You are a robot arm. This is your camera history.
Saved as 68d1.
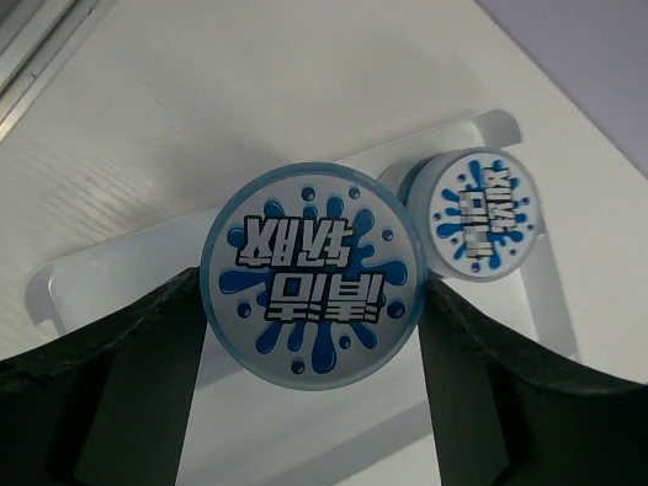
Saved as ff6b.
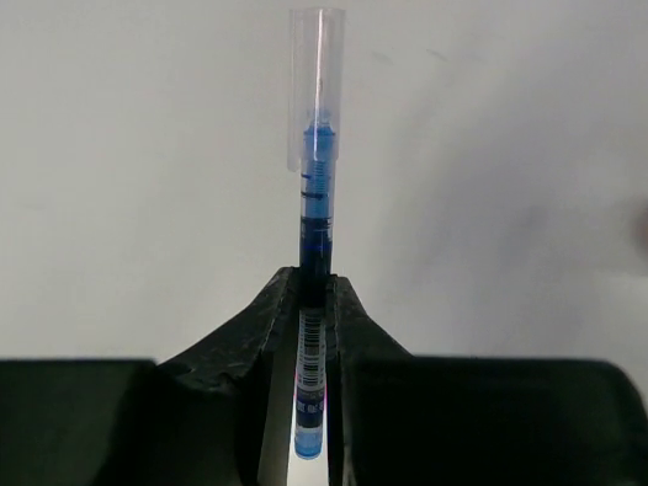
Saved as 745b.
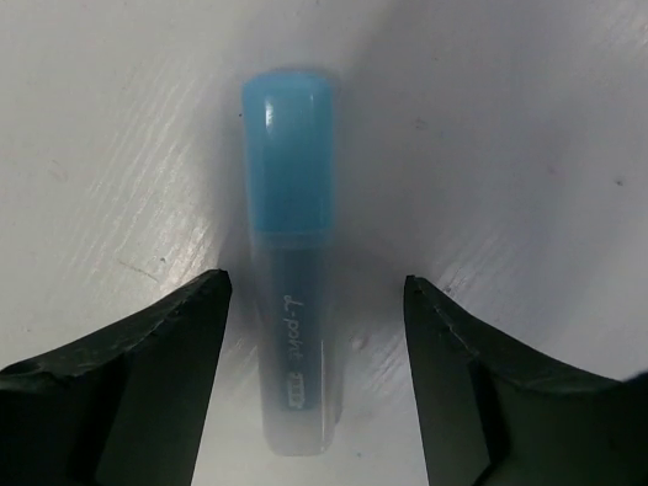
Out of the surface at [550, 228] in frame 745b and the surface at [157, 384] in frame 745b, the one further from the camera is the surface at [550, 228] in frame 745b.
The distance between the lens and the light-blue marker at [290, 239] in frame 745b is 13.2 centimetres.
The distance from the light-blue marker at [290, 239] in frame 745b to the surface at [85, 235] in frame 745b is 6.7 centimetres.
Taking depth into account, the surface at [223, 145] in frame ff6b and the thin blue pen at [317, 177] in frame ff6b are 23.4 centimetres apart.
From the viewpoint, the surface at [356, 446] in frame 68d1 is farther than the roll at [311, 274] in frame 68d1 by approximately 15.6 centimetres.
